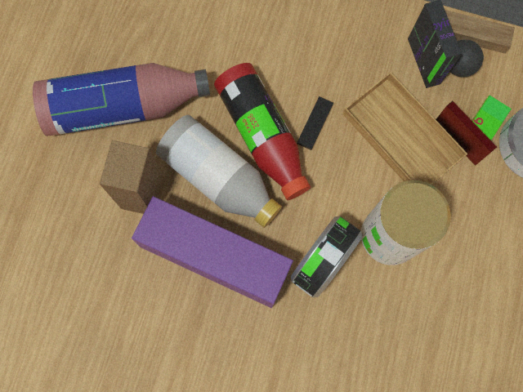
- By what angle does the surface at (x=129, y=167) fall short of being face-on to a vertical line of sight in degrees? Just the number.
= 0
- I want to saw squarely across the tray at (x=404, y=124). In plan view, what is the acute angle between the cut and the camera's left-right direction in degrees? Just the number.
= 44
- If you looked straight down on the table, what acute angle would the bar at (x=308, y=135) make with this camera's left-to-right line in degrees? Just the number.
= 65
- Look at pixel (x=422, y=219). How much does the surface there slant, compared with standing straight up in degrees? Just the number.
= 90
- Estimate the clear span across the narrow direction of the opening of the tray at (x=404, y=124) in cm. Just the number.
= 6.7
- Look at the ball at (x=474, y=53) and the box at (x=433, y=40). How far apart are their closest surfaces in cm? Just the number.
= 0.7
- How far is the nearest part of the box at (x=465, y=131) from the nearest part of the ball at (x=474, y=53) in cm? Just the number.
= 4.8
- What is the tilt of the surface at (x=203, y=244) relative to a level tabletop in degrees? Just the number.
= 0
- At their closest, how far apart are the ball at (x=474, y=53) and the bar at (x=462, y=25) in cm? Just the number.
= 1.0
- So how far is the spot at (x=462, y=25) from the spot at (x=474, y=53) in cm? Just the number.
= 5.3
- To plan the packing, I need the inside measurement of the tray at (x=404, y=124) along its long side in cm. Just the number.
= 12.5
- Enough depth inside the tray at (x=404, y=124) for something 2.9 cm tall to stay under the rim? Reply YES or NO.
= NO
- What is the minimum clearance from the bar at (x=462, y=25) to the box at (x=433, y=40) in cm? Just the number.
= 1.1
